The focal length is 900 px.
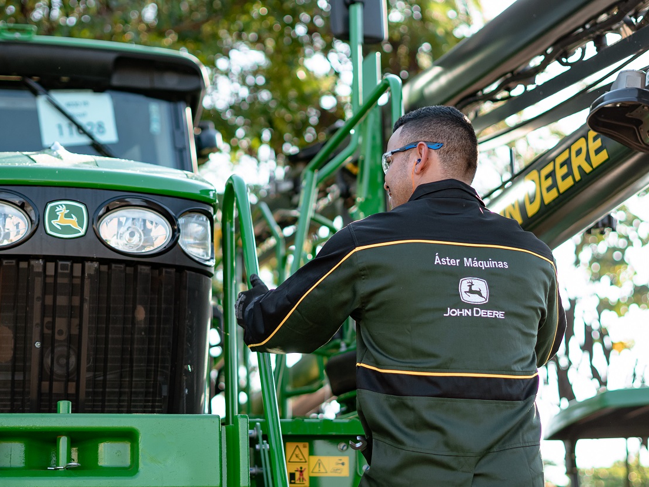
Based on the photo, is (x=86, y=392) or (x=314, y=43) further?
(x=314, y=43)

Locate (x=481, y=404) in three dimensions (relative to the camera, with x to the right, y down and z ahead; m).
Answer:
(0.43, 0.45, 2.48)

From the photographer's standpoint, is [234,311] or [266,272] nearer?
[234,311]

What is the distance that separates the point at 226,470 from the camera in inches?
111

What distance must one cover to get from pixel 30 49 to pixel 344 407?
2.49 meters

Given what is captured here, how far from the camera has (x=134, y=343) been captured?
132 inches

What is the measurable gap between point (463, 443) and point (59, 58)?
3319mm

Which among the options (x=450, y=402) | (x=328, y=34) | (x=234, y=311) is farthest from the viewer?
(x=328, y=34)

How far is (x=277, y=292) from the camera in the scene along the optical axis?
8.86 ft

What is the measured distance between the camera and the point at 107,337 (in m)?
3.30

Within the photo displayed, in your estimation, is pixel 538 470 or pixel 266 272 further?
pixel 266 272

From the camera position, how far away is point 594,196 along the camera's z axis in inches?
165

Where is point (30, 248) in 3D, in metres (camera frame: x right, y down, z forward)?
(-1.03, 0.02, 3.18)

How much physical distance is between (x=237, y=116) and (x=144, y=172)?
8.32 m

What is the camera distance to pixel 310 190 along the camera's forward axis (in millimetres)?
4833

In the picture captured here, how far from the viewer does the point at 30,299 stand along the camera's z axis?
10.6 feet

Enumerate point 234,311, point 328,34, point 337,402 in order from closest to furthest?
point 234,311, point 337,402, point 328,34

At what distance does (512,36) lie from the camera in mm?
4524

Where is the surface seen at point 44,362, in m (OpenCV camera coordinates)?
(-1.00, 0.42, 3.22)

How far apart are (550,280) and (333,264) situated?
0.72m

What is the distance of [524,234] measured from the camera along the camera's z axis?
9.15 ft

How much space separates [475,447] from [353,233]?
69 centimetres

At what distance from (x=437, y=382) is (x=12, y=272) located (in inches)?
63.9
